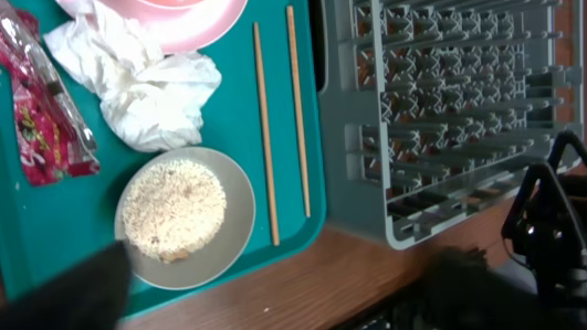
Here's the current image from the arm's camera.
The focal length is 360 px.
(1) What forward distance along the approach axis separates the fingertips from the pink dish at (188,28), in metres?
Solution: Roughly 0.263m.
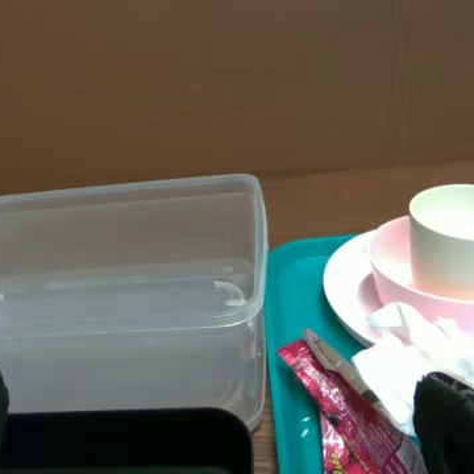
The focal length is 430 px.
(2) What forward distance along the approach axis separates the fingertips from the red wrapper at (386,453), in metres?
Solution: Roughly 0.078m.
